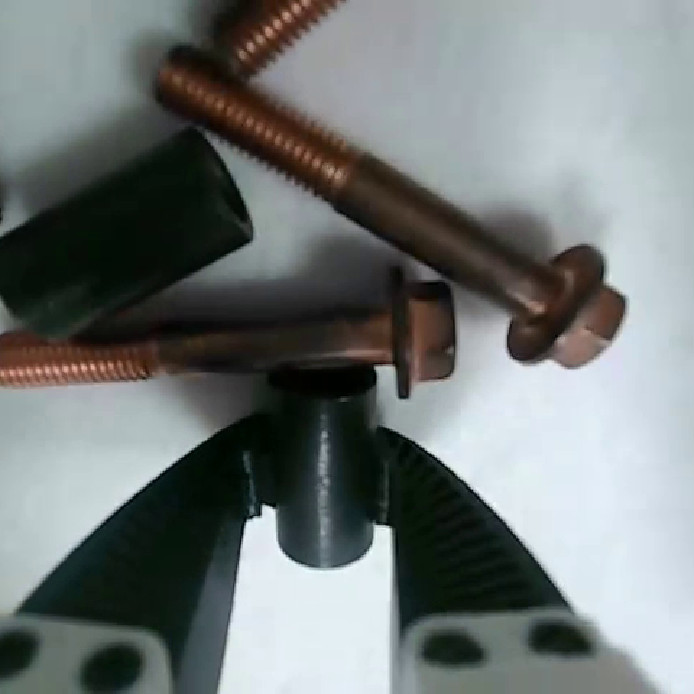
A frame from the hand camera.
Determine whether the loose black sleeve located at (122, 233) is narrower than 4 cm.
Yep.

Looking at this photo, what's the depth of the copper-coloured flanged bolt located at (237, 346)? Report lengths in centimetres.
10.3

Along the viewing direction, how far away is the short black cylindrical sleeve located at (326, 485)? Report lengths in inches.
4.1

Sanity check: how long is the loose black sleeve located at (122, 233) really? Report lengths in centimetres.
3.6

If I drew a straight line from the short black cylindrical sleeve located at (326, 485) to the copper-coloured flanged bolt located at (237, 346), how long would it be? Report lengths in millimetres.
26

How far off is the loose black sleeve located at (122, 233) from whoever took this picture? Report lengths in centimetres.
8.7

